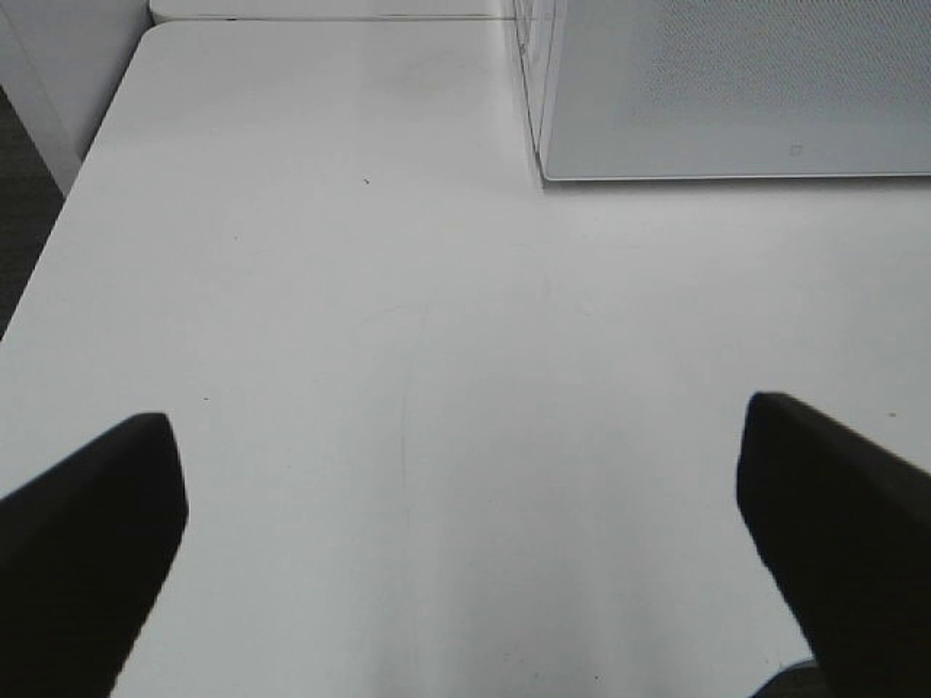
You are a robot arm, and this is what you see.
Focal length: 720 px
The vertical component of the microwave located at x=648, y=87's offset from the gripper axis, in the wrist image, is five centimetres up.
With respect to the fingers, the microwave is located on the right.
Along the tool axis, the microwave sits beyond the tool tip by thirty-nine centimetres.
